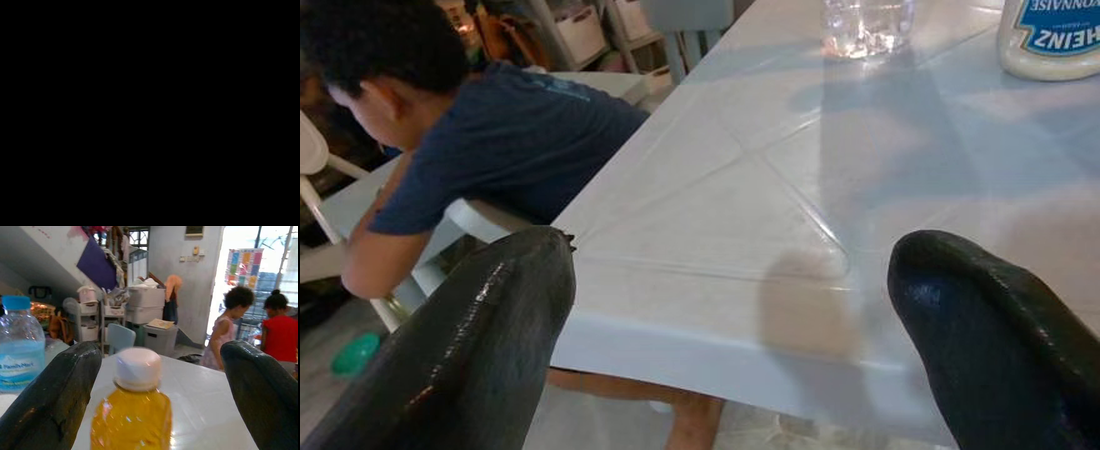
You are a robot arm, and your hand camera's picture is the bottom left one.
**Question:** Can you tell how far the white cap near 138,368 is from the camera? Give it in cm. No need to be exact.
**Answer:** Somewhere near 11 cm.

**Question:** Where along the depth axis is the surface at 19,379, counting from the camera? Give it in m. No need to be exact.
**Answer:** 0.25 m or so.

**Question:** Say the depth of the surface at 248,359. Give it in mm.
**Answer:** Maybe 76 mm.

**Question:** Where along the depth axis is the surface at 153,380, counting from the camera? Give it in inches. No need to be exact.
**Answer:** 4 in from the camera.

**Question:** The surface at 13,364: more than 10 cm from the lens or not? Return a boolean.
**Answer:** true

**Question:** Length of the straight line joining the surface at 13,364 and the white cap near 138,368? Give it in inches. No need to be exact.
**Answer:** That's roughly 9 in.

